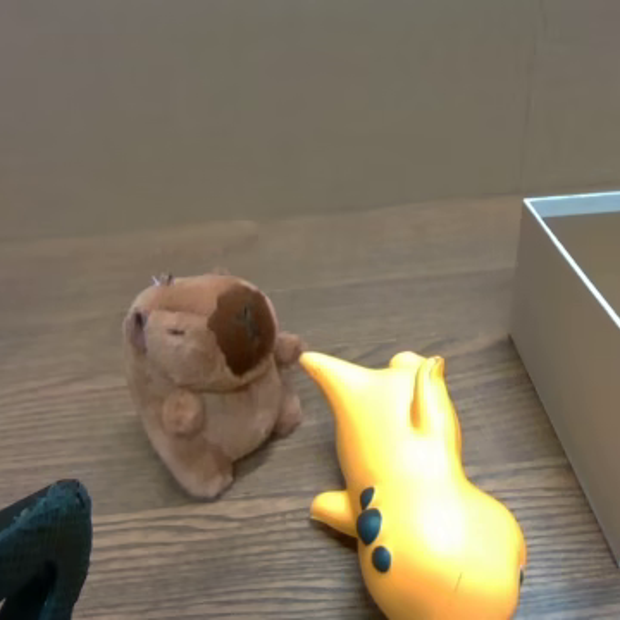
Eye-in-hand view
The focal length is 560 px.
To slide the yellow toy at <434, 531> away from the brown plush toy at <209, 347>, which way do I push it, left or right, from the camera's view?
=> right
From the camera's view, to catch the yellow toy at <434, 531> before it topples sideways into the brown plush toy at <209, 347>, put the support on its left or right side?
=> left
